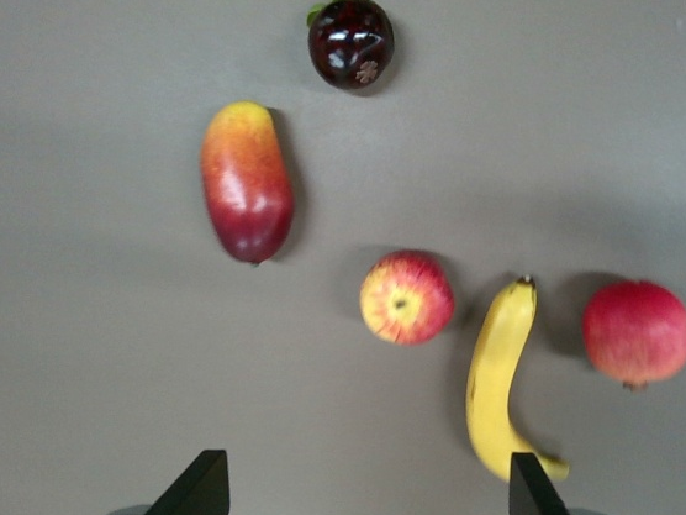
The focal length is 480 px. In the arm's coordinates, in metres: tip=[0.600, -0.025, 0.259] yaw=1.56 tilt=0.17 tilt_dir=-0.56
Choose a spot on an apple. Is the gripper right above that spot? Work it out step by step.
Apple: pixel (407, 300)
Going straight down, the gripper lands at: (408, 319)
Offset right in the image ≈ 0.000 m
Offset up in the image ≈ 0.014 m
Image right, in the arm's axes = (cos(yaw), sin(yaw)) = (cos(1.56), sin(1.56)) = (0.011, 1.000)
Image up, in the arm's axes = (-sin(yaw), cos(yaw)) = (-1.000, 0.011)
Move = offset right * image right + offset up * image up = 0.000 * (0.011, 1.000) + 0.014 * (-1.000, 0.011) = (-0.014, 0.000) m
New position = tip + move = (0.600, -0.025) + (-0.014, 0.000) = (0.586, -0.025) m
Distance to move = sqrt((-0.014)^2 + 0.000^2) = 0.014 m
Lined up (within 0.02 m)? 0.014 < 0.02, so yes
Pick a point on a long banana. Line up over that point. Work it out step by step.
Long banana: pixel (508, 321)
Going straight down, the gripper lands at: (408, 319)
Offset right in the image ≈ 0.078 m
Offset up in the image ≈ -0.010 m
Image right, in the arm's axes = (cos(yaw), sin(yaw)) = (cos(1.56), sin(1.56)) = (0.011, 1.000)
Image up, in the arm's axes = (-sin(yaw), cos(yaw)) = (-1.000, 0.011)
Move = offset right * image right + offset up * image up = 0.078 * (0.011, 1.000) + (-0.010) * (-1.000, 0.011) = (0.011, 0.078) m
New position = tip + move = (0.600, -0.025) + (0.011, 0.078) = (0.611, 0.053) m
Distance to move = sqrt(0.011^2 + 0.078^2) = 0.079 m
Lined up before the move (within 0.02 m)? 0.079 >= 0.02, so no
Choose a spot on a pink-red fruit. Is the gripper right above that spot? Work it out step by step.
Pink-red fruit: pixel (634, 322)
Going straight down, the gripper lands at: (408, 319)
Offset right in the image ≈ 0.161 m
Offset up in the image ≈ -0.001 m
Image right, in the arm's axes = (cos(yaw), sin(yaw)) = (cos(1.56), sin(1.56)) = (0.011, 1.000)
Image up, in the arm's axes = (-sin(yaw), cos(yaw)) = (-1.000, 0.011)
Move = offset right * image right + offset up * image up = 0.161 * (0.011, 1.000) + (-0.001) * (-1.000, 0.011) = (0.003, 0.161) m
New position = tip + move = (0.600, -0.025) + (0.003, 0.161) = (0.603, 0.136) m
Distance to move = sqrt(0.003^2 + 0.161^2) = 0.161 m
Lined up (within 0.02 m)? 0.161 >= 0.02, so no
